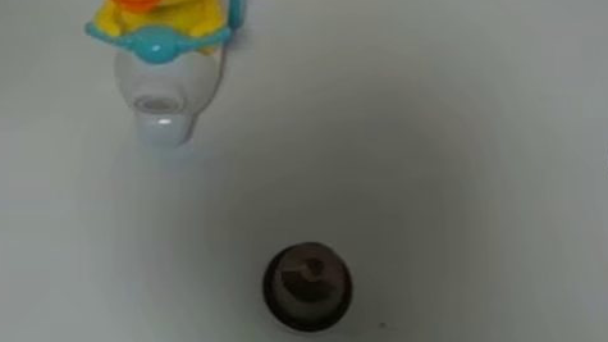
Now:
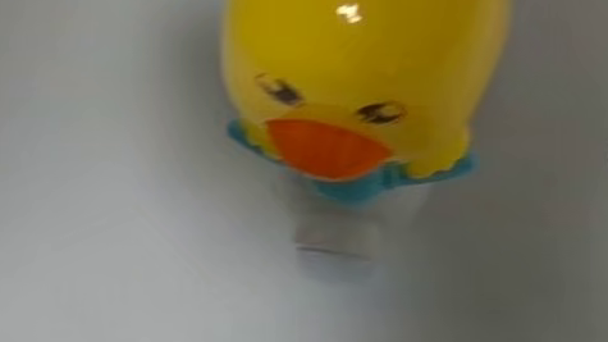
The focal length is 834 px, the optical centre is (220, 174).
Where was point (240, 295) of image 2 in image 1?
[103, 169]
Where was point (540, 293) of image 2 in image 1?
[295, 148]
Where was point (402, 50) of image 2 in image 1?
out of view
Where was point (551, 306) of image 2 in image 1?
[302, 155]
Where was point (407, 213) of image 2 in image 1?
[209, 110]
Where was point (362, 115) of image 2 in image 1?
out of view
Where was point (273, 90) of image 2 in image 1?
out of view
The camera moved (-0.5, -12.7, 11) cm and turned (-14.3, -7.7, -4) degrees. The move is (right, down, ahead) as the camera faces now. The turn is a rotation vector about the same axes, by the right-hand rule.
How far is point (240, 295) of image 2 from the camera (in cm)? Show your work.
In image 1: (103, 169)
Lens distortion: small
Without the rotation = (103, 169) rotated by (14.3, 7.7, 4) degrees = (222, -47)
Shift in y = -47 - 295 = -342 px
Pixels from centre = -47 - 174 = -221 px
Depth = (focal length * move down - pixels from centre * move ahead) / shift = (834 * (-12.7) - (-221) * 11) / (-342) = (-10591.8 - (-2431)) / (-342) = -8160.8 / (-342) = 23.9 cm
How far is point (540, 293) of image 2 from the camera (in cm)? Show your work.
In image 1: (295, 148)
Lens distortion: small
Without the rotation = (295, 148) rotated by (14.3, 7.7, 4) degrees = (425, -60)
Shift in y = -60 - 293 = -353 px
Pixels from centre = -60 - 174 = -234 px
Depth = (focal length * move down - pixels from centre * move ahead) / shift = (834 * (-12.7) - (-234) * 11) / (-353) = (-10591.8 - (-2574)) / (-353) = -8017.8 / (-353) = 22.7 cm
